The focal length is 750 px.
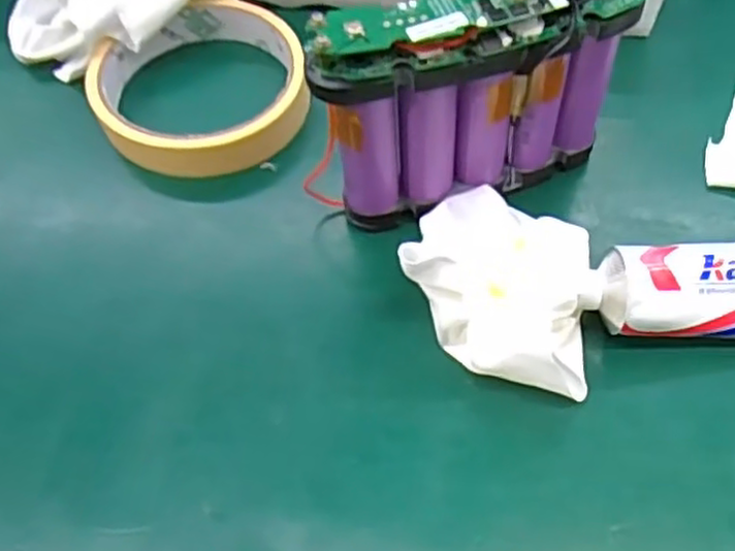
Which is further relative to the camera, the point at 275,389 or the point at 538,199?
the point at 538,199

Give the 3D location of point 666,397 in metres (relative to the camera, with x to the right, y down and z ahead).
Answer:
(0.107, 0.044, 0.257)

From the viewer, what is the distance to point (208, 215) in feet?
1.03

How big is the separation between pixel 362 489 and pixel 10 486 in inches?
4.48

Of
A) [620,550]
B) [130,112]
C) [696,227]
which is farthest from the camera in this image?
[130,112]

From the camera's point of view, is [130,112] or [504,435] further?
[130,112]

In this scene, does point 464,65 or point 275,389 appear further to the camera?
point 275,389

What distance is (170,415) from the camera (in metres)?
0.27

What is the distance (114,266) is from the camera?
301 mm

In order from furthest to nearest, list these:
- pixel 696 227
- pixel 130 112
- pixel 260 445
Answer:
pixel 130 112
pixel 696 227
pixel 260 445

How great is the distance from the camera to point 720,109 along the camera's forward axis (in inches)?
12.75

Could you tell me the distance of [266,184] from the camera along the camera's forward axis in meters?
0.32

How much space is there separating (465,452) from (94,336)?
0.14 meters

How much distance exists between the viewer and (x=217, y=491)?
0.835ft

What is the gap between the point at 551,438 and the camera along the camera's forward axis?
25.0 cm

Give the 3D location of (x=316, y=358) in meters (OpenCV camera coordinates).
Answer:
(-0.018, 0.030, 0.281)

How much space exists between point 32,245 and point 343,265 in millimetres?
117

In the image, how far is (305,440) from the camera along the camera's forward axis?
0.26 metres

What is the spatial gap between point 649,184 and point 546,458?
0.13 metres

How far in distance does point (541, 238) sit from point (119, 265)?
15.9cm

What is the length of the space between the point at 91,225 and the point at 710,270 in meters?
0.23

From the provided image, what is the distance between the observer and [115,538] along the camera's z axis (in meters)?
0.25

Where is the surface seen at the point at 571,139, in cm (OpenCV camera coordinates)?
(8.3, -5.6, 29.7)
